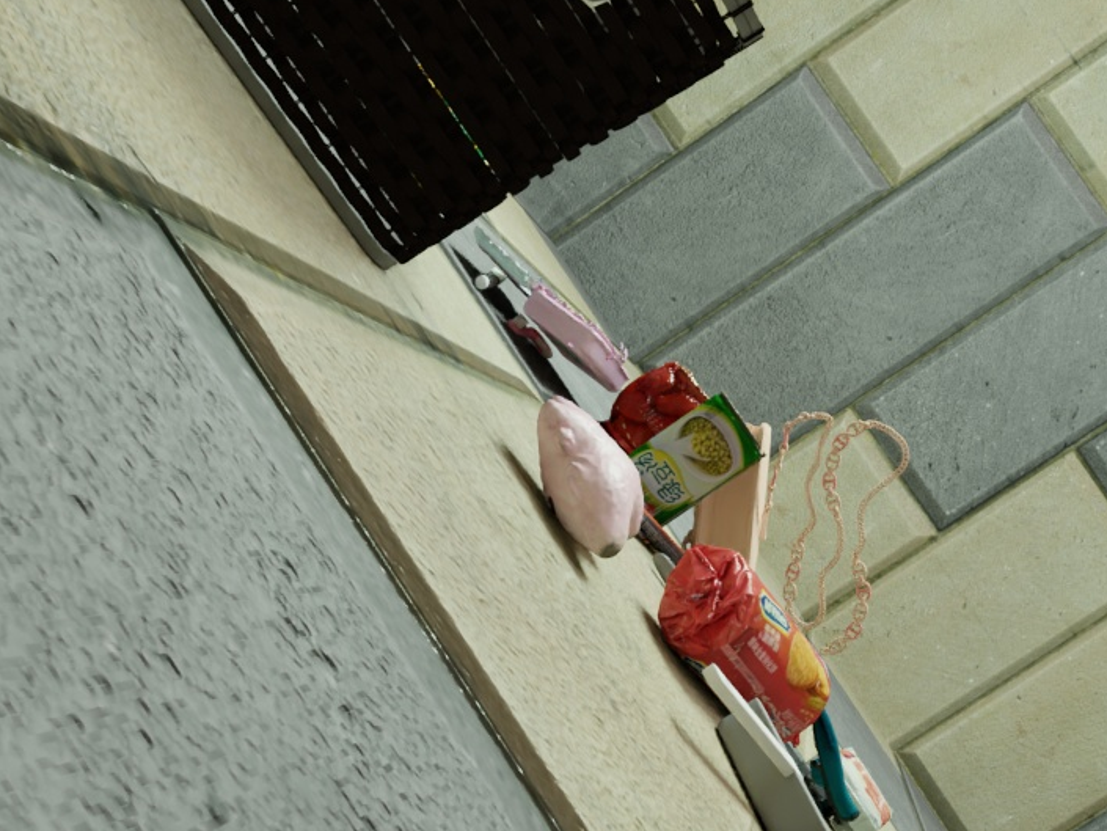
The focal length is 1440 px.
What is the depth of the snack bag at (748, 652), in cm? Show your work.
Opposite edges: (669, 574), (828, 702)
Physical size ≈ 13.6 cm
Size in the image = √((828 - 669)² + (702 - 574)²) = 204 px
Depth = focal length · physical size / size in the image = 1440 · 13.6 / 204 = 96.0 cm
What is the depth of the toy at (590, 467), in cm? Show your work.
Opposite edges: (536, 420), (637, 533)
Physical size ≈ 8.7 cm
Size in the image = √((637 - 536)² + (533 - 420)²) = 152 px
Depth = focal length · physical size / size in the image = 1440 · 8.7 / 152 = 82.4 cm
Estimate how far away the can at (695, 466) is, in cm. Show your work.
Opposite edges: (645, 503), (749, 430)
Physical size ≈ 10.4 cm
Size in the image = √((749 - 645)² + (503 - 430)²) = 127 px
Depth = focal length · physical size / size in the image = 1440 · 10.4 / 127 = 117.9 cm
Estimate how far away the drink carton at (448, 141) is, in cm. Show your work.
Opposite edges: (413, 96), (480, 189)
Physical size ≈ 9.8 cm
Size in the image = √((480 - 413)² + (189 - 96)²) = 115 px
Depth = focal length · physical size / size in the image = 1440 · 9.8 / 115 = 122.7 cm
